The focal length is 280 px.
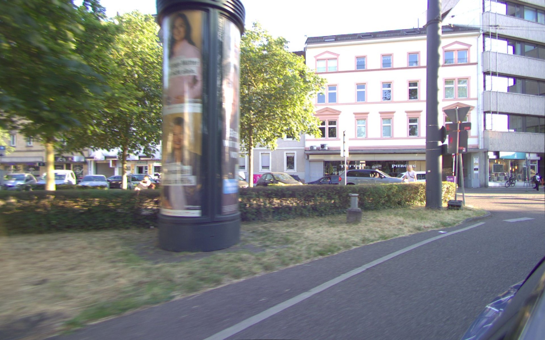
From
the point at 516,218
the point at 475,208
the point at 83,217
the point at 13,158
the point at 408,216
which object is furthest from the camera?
the point at 13,158

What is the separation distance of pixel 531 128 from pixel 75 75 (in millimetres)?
49245

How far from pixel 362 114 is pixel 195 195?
29075 mm

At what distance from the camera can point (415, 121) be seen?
30.0m

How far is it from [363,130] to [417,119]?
19.0ft

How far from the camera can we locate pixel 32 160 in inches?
1507

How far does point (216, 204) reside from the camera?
15.9 feet

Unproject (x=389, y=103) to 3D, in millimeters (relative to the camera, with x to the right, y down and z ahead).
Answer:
(12926, -6530, 30289)

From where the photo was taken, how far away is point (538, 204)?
1205 cm

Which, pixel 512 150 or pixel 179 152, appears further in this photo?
pixel 512 150

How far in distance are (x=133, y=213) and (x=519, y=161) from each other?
40.6 meters

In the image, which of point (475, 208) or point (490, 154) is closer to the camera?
point (475, 208)

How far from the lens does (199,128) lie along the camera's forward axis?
4.75 meters

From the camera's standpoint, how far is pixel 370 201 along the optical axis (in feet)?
30.8

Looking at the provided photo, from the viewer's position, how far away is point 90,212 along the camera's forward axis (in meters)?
6.10

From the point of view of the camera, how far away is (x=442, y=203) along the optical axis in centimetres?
1121

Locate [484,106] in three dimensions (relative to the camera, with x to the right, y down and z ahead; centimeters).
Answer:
(2187, -588, 2862)

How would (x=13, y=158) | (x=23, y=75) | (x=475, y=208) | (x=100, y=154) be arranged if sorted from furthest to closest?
(x=13, y=158) → (x=100, y=154) → (x=475, y=208) → (x=23, y=75)

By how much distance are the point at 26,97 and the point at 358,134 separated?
29.9 m

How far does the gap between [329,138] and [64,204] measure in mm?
27962

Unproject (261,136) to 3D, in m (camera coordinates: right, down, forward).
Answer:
(-0.45, -1.72, 16.68)

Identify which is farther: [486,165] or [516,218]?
[486,165]

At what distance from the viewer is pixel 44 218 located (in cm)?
579
